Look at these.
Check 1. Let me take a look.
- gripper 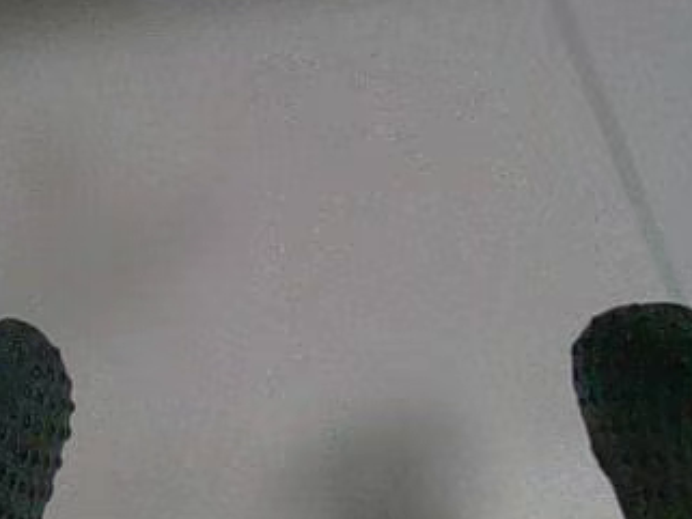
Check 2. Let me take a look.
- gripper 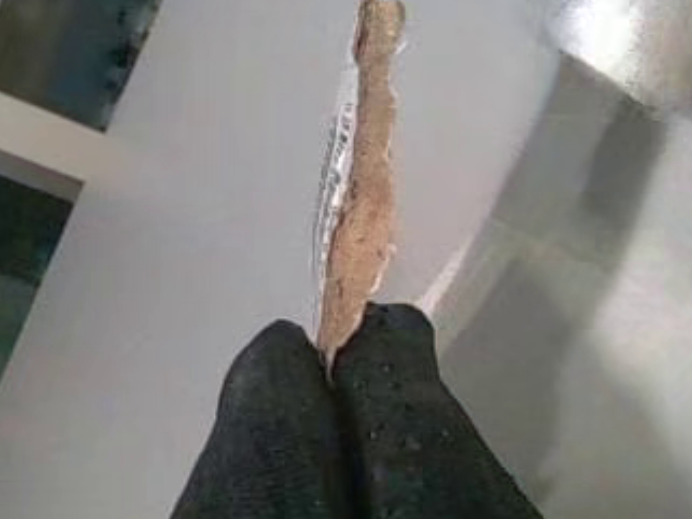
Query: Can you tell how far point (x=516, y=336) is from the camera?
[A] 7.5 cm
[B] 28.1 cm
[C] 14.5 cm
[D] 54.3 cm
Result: [C]
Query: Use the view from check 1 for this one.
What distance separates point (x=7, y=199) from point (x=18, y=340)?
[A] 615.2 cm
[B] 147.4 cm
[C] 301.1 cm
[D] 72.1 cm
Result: [D]
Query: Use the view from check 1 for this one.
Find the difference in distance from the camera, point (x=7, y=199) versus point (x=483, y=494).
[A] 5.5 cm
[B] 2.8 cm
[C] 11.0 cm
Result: [C]
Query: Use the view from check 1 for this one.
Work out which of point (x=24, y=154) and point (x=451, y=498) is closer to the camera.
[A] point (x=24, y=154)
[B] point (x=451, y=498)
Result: [B]
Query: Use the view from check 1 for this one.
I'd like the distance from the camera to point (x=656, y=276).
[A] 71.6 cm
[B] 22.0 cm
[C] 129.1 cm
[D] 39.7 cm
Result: [A]
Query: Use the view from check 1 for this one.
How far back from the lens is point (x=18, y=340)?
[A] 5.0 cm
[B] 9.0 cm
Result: [B]
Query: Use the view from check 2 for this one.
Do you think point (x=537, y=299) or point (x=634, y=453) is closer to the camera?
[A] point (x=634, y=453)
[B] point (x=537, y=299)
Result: [A]
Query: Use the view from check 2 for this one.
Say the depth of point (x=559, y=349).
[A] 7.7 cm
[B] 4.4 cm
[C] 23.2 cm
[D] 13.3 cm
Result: [D]
